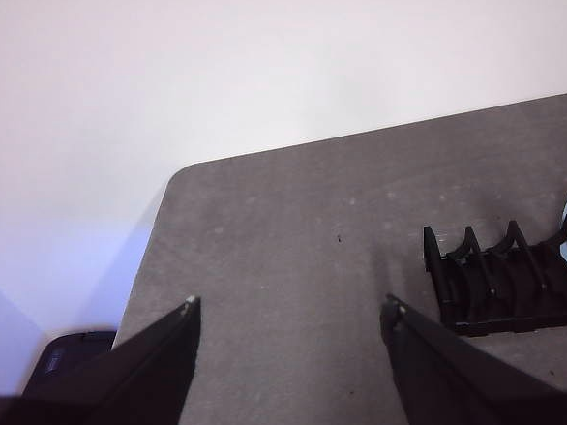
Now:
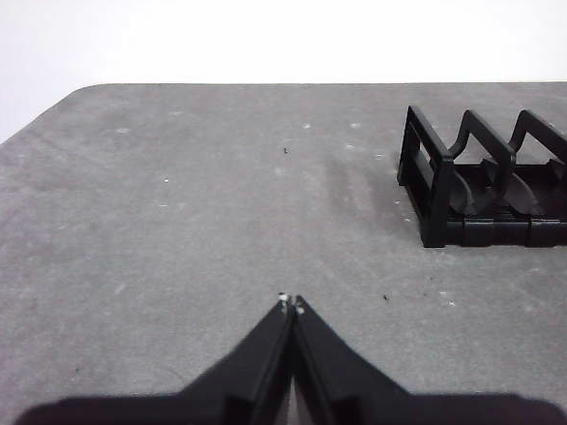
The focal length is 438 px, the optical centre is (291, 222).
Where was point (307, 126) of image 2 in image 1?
[352, 202]
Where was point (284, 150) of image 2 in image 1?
[338, 238]
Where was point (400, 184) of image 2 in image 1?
[427, 270]
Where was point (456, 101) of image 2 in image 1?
[477, 142]
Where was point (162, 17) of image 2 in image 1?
[222, 112]
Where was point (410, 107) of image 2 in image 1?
[424, 229]
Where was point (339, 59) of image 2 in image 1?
[372, 111]
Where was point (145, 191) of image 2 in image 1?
[251, 301]
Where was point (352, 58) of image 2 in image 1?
[383, 108]
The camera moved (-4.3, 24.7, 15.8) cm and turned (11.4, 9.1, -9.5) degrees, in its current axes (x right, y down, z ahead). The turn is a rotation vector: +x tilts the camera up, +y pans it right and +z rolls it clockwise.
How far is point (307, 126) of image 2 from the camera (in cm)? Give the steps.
In image 1: (352, 202)
Lens distortion: small
Corrected for the turn = (352, 202) rotated by (-11.4, -9.1, 9.5) degrees = (278, 294)
Disparity in y = 294 - 126 = 168 px
Pixels from centre = 294 - 222 = 72 px
Depth = (focal length × move down - pixels from centre × move ahead) / disparity = (438 × 24.7 - 72 × 15.8) / 168 = (10818.6 - 1137.6) / 168 = 9681 / 168 = 57.6 cm
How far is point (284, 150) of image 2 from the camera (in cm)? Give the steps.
In image 1: (338, 238)
Lens distortion: small
Corrected for the turn = (338, 238) rotated by (-11.4, -9.1, 9.5) degrees = (258, 329)
Disparity in y = 329 - 150 = 179 px
Pixels from centre = 329 - 222 = 107 px
Depth = (focal length × move down - pixels from centre × move ahead) / disparity = (438 × 24.7 - 107 × 15.8) / 179 = (10818.6 - 1690.6) / 179 = 9128 / 179 = 51.0 cm
